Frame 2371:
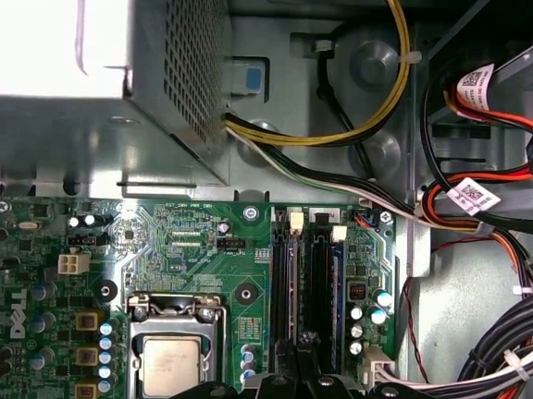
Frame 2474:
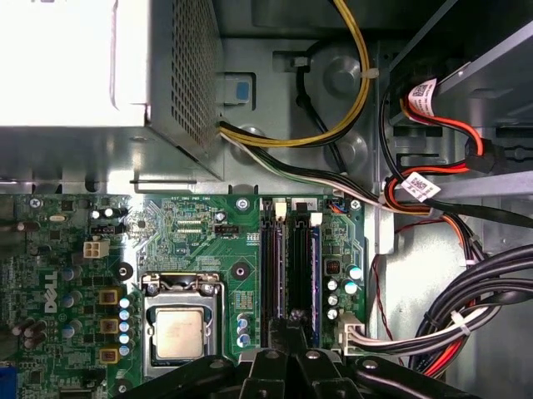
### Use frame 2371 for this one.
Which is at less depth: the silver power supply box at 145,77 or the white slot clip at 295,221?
silver power supply box

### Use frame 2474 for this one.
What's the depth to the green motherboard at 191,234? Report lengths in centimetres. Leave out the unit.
21.3

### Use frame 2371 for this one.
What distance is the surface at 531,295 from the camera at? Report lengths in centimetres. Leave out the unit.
14.8

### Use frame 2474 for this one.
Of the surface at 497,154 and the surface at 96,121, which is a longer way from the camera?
surface at 497,154

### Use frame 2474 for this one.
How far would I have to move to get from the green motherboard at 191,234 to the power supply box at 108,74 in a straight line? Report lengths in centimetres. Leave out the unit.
15.0

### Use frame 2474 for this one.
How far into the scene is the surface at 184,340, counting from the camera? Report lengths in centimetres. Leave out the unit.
20.6

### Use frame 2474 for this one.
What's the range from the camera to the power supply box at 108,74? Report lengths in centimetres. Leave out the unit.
7.2

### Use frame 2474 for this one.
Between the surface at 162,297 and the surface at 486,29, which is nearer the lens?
surface at 486,29

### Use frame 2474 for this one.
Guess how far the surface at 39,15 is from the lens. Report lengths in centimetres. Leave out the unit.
7.2

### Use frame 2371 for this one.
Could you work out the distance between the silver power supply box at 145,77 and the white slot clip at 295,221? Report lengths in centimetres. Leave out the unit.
13.4

